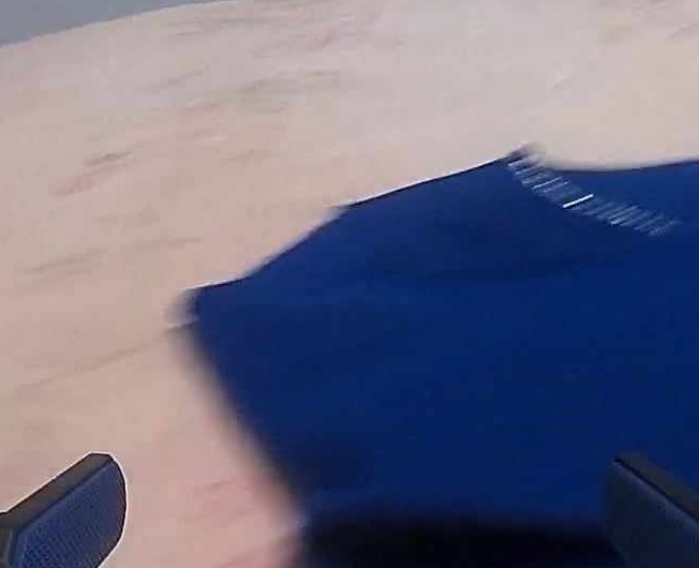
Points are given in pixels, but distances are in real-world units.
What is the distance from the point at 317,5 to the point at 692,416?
1.673 feet

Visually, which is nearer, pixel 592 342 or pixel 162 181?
pixel 592 342

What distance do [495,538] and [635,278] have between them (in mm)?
119

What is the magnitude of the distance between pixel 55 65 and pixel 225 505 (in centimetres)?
49.4

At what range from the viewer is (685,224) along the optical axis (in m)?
0.30

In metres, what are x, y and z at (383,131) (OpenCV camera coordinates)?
(0.017, -0.079, 0.417)

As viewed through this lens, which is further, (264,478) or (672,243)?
(672,243)

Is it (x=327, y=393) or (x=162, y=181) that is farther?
(x=162, y=181)

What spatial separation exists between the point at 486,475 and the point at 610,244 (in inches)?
5.00

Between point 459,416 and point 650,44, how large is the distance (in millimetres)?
365

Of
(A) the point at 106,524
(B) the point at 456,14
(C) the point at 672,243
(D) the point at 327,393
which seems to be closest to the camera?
(A) the point at 106,524

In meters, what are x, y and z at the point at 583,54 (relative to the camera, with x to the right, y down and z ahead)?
(0.147, -0.145, 0.481)

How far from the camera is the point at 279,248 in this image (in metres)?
0.34

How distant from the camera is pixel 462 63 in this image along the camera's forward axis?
0.49 metres

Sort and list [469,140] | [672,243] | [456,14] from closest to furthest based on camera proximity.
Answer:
[672,243] → [469,140] → [456,14]

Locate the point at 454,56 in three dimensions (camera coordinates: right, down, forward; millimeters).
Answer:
(66, -145, 499)

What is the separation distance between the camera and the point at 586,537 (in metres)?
0.19

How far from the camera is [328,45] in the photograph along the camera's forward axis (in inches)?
21.39

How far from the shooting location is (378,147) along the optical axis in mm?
401

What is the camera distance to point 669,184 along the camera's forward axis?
0.33 meters

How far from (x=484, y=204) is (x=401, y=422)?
134 millimetres

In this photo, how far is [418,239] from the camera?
31.3 centimetres

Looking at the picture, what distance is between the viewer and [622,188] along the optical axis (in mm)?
334
